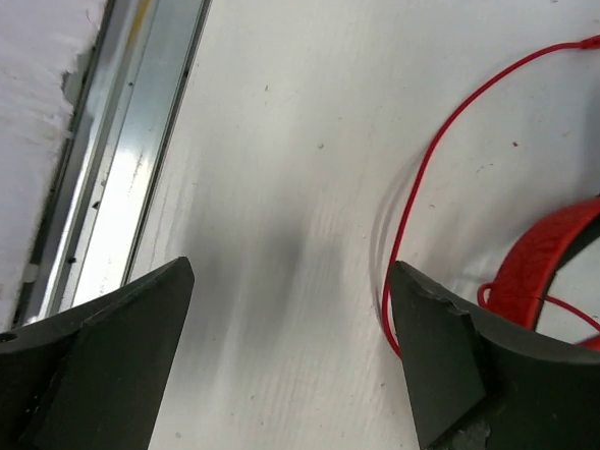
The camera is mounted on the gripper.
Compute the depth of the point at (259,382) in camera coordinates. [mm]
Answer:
189 mm
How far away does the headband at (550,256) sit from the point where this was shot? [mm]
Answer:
168 mm
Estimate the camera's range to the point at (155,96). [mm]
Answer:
180 mm
